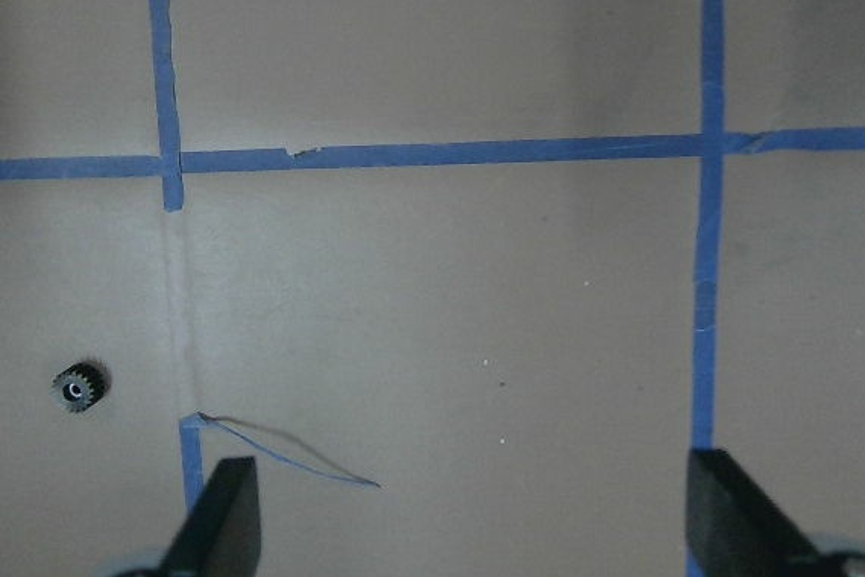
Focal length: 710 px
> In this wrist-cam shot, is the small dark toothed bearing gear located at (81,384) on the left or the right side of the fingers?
My answer: left.
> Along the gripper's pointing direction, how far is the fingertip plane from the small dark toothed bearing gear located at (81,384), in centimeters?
The small dark toothed bearing gear located at (81,384) is 17.5 cm ahead.
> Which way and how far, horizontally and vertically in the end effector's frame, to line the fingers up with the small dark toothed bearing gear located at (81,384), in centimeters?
To line the gripper up with the small dark toothed bearing gear located at (81,384) in its own frame, it should move 17.4 cm left and 4.4 cm down.
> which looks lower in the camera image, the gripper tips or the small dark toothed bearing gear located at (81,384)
The gripper tips are lower in the camera image.
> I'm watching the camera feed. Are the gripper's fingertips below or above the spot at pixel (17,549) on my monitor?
The gripper's fingertips appear above the spot at pixel (17,549) in the 2D image.
